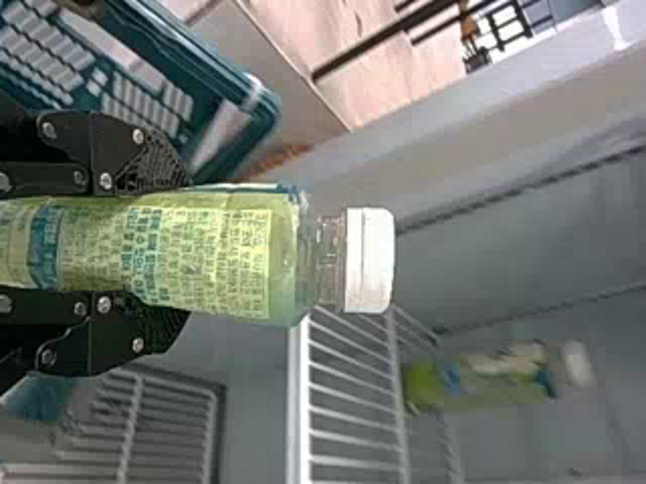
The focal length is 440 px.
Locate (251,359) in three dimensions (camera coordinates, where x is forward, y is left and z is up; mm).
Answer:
(704, 114, -189)

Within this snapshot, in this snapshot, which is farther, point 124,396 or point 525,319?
point 124,396

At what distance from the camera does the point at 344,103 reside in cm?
133.8

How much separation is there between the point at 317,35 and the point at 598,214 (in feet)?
3.876

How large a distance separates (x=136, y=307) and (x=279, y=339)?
1.611 ft

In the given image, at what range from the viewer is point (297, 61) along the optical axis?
1.145 meters

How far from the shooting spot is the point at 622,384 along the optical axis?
0.502m

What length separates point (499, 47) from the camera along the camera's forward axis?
4.556 meters

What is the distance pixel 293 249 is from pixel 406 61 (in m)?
2.508

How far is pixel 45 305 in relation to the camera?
0.113 m

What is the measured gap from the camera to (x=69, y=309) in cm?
12.1

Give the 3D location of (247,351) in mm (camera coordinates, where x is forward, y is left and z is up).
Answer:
(662, 114, -166)

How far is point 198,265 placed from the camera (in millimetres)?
133

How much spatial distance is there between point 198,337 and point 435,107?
45.6 cm

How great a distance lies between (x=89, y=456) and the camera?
0.600 meters

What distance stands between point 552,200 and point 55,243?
13.59 inches

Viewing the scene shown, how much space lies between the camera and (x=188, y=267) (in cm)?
13.4

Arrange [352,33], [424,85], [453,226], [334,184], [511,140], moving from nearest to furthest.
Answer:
[511,140] → [334,184] → [453,226] → [352,33] → [424,85]

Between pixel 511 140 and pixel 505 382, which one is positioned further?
pixel 505 382

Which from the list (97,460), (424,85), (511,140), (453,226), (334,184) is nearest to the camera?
(511,140)

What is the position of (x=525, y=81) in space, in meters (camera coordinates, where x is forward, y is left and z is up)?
(0.264, -0.124, 0.098)

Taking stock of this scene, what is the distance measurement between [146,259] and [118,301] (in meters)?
0.016
